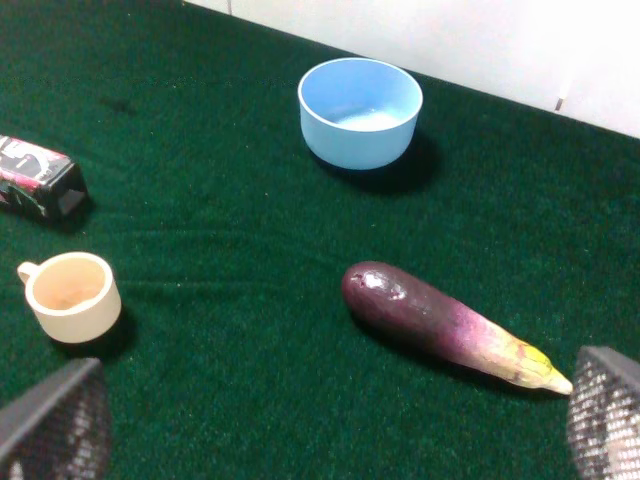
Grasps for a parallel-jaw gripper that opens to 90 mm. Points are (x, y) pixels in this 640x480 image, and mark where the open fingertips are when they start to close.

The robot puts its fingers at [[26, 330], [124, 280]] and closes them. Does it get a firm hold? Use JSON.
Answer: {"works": true}

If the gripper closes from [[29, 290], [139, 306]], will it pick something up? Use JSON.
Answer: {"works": true}

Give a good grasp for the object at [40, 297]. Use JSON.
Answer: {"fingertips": [[23, 329], [132, 286]]}

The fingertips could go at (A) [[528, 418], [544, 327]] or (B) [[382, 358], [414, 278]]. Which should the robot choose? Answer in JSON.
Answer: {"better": "B", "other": "off_balance"}

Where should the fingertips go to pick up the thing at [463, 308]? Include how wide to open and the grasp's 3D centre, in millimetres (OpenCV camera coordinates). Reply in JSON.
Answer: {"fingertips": [[392, 362], [491, 317]], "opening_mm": 87, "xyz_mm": [90, 69, 433]}

